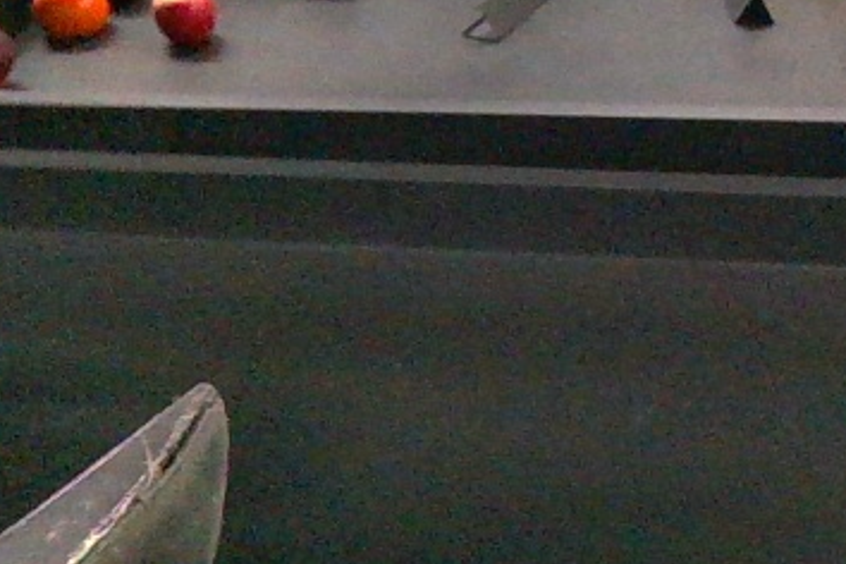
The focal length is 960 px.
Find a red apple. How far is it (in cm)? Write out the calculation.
Pixel: (185, 5)
Edge pixels: (154, 15), (216, 15)
Apparent span = 216 − 154 = 62 px
Real span ≈ 7.2 cm
Distance from the camera = focal length × real span ÷ apparent span = 960 × 7.2 ÷ 62 = 111.5 cm
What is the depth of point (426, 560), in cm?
56.1
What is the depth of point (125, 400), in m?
0.676
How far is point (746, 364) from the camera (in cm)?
69.7
